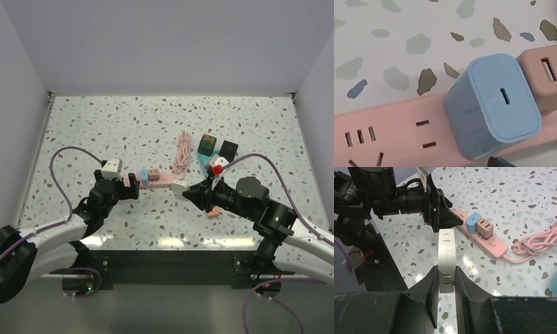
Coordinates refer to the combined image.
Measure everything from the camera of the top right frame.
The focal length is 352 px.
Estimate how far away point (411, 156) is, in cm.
19.0
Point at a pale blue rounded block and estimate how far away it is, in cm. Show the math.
Location: (492, 109)
Edges: (470, 62), (506, 147)
Size in the image = sqrt((506 - 470)^2 + (147 - 62)^2) = 92 px
Real size ≈ 4.2 cm
Distance = focal length * real size / size in the image = 352 * 4.2 / 92 = 16.1 cm
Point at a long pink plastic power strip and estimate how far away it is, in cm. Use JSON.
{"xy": [381, 159], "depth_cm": 18.7}
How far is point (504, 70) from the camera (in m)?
0.16
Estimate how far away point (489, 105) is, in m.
0.16
